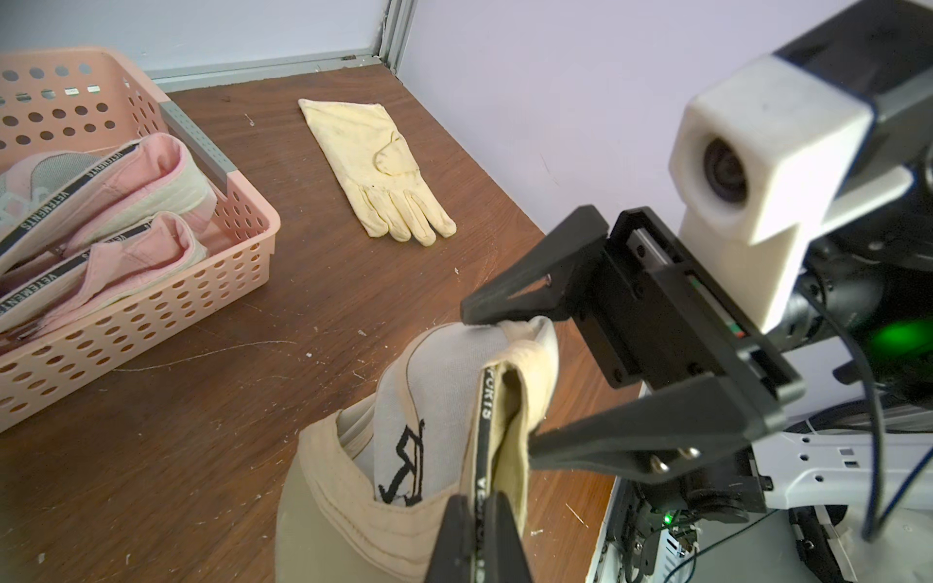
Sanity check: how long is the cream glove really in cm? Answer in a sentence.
At full length, the cream glove measures close to 24.4 centimeters.
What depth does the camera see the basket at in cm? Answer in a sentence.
The basket lies at roughly 27.6 centimeters from the camera.
